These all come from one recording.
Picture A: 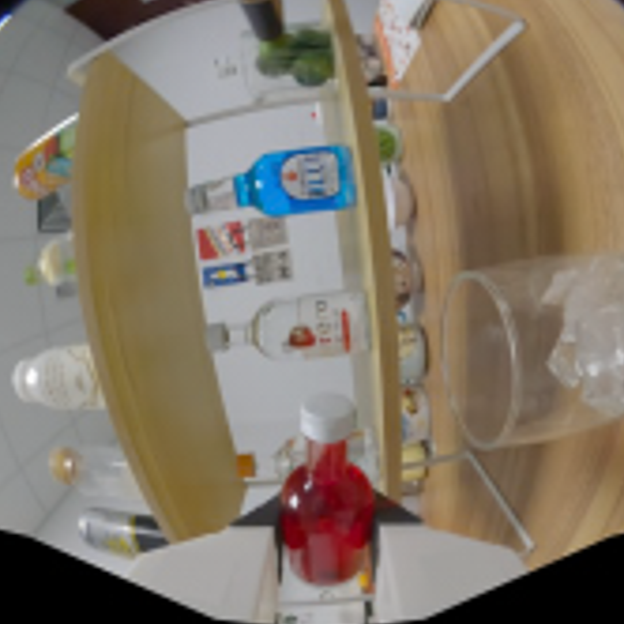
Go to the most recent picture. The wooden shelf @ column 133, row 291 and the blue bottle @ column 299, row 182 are 5 in apart.
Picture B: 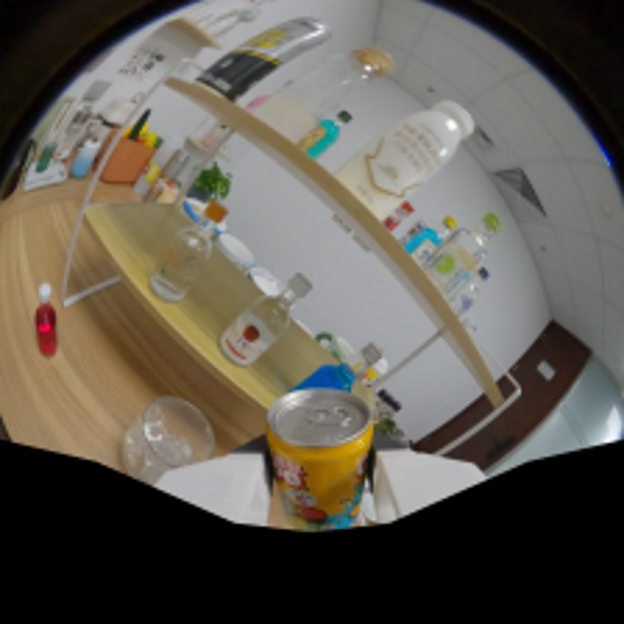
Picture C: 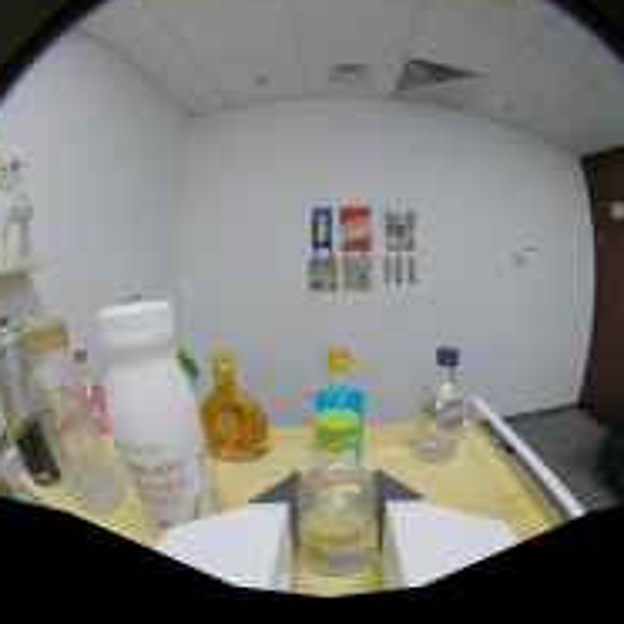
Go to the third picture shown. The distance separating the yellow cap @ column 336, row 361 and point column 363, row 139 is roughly 79 in.
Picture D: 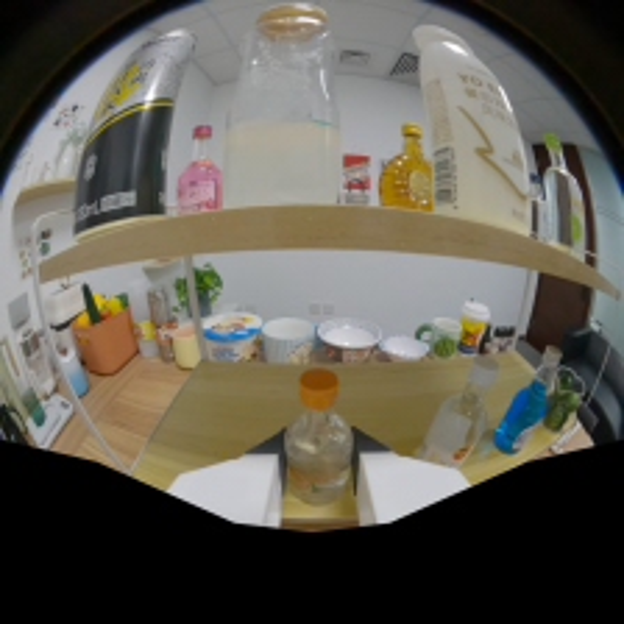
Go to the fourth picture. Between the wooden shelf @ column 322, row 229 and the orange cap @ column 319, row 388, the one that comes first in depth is the wooden shelf.
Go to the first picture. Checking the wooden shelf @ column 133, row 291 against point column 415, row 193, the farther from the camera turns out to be point column 415, row 193.
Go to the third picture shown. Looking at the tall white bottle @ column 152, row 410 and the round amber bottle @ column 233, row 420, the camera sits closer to the tall white bottle.
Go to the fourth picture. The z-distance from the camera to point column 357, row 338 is 22 in.
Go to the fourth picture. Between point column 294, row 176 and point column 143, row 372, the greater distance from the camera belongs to point column 143, row 372.
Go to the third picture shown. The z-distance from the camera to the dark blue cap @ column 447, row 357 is 8 in.
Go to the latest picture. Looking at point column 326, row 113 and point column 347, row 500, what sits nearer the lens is point column 326, row 113.
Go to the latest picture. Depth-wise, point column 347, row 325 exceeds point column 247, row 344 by 4 in.
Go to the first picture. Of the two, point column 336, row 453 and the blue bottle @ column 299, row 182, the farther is the blue bottle @ column 299, row 182.
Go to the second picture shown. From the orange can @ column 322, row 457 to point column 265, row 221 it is 79 in.
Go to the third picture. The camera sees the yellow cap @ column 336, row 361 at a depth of 8 in.
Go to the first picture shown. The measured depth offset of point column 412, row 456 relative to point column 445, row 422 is 4 in.
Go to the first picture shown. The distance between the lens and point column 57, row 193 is 62 in.
